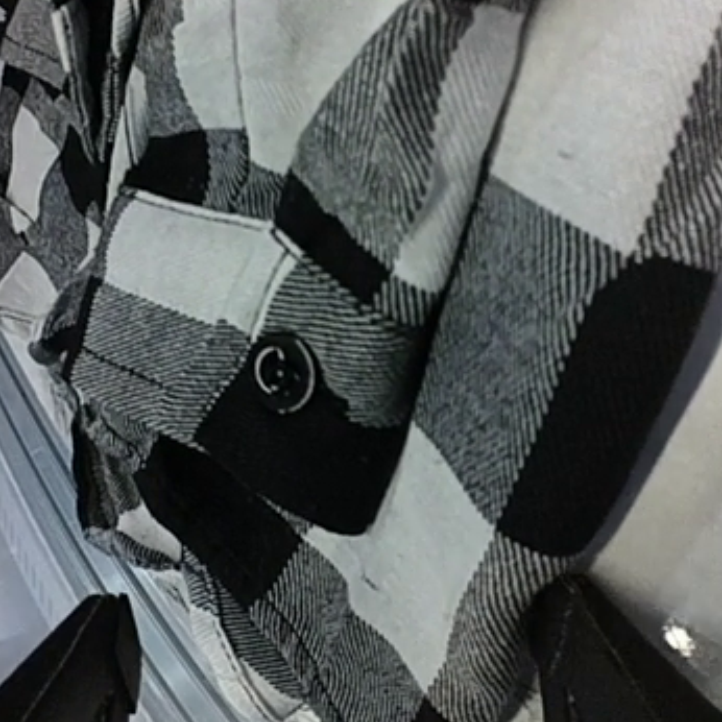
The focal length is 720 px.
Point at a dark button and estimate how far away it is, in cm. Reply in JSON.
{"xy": [284, 368], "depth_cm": 10.7}
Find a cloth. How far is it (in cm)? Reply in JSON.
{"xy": [395, 86], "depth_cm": 8.1}
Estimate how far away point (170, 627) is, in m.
0.195
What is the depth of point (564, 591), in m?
0.086
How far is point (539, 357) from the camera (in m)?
0.082
